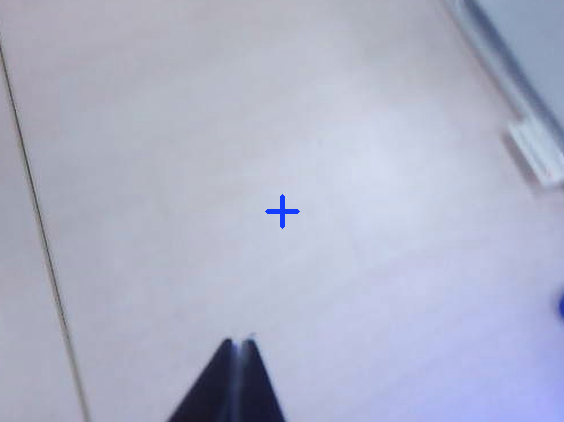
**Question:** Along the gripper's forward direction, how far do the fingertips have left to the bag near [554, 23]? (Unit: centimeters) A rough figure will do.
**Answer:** Approx. 26 cm

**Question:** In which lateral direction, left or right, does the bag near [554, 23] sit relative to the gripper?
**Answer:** Right

